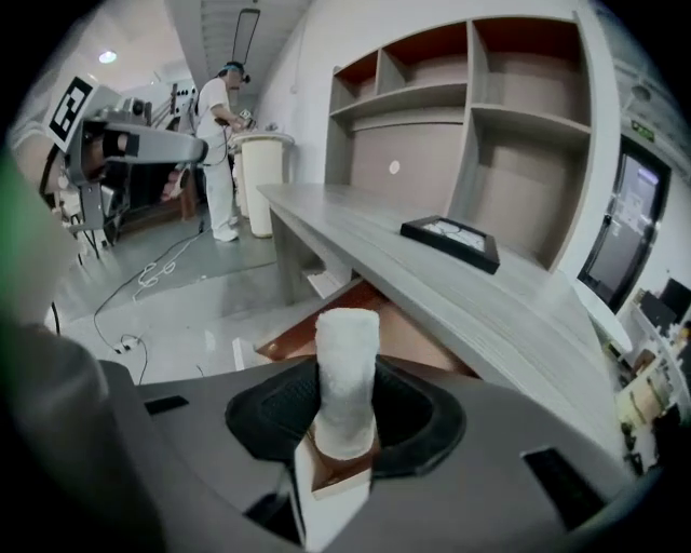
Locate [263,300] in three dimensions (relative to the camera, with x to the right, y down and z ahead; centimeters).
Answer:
(-54.1, 16.5, 96.6)

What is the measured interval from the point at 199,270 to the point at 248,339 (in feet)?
1.62

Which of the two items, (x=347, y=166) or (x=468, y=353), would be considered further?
(x=347, y=166)

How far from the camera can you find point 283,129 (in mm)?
1389

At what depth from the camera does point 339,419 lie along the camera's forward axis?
0.09 m

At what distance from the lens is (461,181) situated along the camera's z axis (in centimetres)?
30.8

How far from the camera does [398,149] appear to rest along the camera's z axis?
0.51 metres

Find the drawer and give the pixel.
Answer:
[416, 336]

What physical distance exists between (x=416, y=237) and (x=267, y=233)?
126.8cm

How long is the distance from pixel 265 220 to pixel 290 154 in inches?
32.39

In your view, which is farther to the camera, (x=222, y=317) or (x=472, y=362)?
(x=222, y=317)

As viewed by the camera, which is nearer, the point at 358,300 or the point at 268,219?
the point at 358,300

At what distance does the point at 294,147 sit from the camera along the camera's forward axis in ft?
4.16

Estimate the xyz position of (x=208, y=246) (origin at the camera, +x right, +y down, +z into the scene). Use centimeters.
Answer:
(-104.2, -21.1, 98.8)

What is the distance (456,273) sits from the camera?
13.0cm

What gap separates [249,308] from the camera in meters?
0.93

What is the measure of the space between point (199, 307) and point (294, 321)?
930 mm

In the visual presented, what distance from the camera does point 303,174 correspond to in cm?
123.4
